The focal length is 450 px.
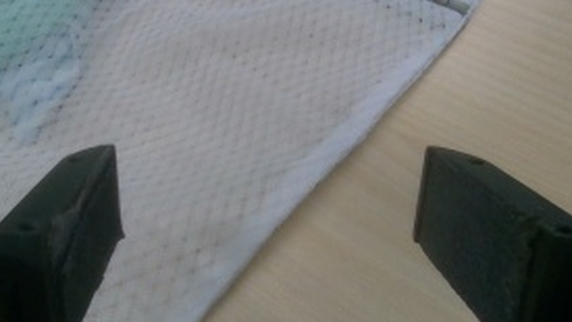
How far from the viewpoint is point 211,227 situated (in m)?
0.174

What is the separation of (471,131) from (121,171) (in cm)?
15.3

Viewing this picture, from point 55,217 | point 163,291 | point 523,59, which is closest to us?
point 55,217

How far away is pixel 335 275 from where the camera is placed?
0.170 metres

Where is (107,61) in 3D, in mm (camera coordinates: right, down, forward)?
(-89, -50, 214)

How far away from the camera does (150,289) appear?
0.160 metres

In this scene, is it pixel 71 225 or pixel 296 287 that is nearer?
pixel 71 225

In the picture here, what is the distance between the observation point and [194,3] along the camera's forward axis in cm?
23.5

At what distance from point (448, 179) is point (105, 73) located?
0.567ft

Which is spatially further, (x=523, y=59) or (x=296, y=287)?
(x=523, y=59)

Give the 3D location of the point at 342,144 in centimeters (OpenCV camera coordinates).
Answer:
(2.3, -0.7, 19.8)

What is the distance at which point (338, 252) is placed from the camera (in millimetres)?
174

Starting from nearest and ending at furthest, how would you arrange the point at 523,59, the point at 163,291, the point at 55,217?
the point at 55,217
the point at 163,291
the point at 523,59

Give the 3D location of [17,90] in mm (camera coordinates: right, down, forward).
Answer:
(-128, -34, 200)

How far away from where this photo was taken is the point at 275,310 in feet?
0.527

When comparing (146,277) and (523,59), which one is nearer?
(146,277)

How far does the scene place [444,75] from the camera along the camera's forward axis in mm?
227

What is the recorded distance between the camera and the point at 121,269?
163 mm

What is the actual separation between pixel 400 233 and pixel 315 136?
5.3 cm

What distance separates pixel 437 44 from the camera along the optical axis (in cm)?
23.7

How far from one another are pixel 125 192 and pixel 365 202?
9.7 centimetres

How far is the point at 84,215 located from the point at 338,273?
11.4 centimetres

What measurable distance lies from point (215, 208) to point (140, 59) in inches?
3.57
